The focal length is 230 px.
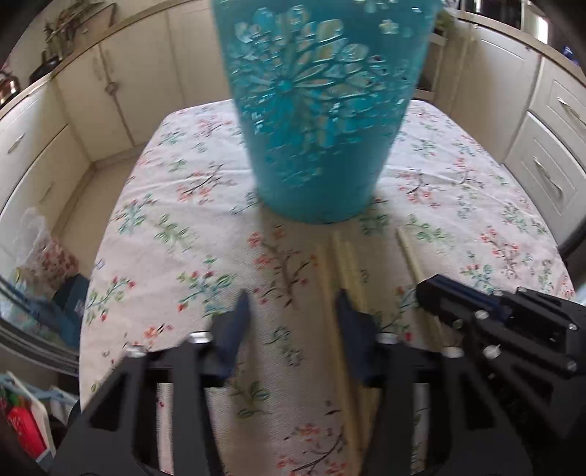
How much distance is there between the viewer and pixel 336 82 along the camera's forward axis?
73 millimetres

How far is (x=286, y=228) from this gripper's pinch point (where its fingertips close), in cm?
5.0

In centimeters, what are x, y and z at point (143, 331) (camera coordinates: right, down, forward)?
(-9.3, 5.9, 11.0)

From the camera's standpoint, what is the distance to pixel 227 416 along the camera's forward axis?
8.6cm

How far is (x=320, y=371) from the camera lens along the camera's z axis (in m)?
0.10

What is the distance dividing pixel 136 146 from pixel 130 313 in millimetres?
1231

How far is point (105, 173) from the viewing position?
93.6 cm

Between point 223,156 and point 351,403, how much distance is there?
22.9 cm

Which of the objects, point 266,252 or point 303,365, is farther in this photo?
point 266,252

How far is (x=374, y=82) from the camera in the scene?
0.07m

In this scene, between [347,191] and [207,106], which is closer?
[347,191]

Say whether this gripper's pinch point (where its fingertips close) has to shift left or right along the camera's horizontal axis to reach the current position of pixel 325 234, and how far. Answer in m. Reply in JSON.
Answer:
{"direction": "right", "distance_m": 0.024}

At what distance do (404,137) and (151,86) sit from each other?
3.510 ft

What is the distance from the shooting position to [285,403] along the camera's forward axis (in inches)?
3.62

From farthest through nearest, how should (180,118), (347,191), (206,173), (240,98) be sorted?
(180,118)
(206,173)
(347,191)
(240,98)

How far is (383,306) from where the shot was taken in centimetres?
12.3

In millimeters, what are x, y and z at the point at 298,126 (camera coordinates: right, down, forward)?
(3, -52, 96)

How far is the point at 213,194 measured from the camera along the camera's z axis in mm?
179

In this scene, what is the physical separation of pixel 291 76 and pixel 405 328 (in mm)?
142

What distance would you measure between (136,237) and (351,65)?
0.18 metres

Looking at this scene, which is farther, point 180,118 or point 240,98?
point 180,118

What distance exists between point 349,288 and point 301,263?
0.03 meters

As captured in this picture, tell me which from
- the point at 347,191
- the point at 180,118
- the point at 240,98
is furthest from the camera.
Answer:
the point at 180,118

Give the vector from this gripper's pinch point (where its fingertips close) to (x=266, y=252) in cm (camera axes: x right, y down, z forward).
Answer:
(-1.6, -2.6, 1.7)

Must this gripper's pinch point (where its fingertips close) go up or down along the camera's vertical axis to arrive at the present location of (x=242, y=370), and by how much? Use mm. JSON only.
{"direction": "down", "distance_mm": 36}

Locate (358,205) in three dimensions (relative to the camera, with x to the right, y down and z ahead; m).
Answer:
(0.048, -0.023, 0.154)

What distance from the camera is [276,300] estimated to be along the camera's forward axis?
0.13 m
